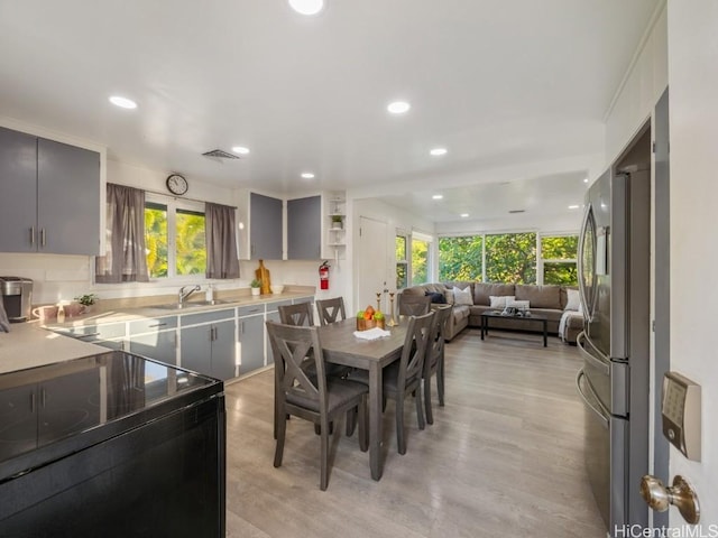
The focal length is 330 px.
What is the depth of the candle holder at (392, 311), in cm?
288.9
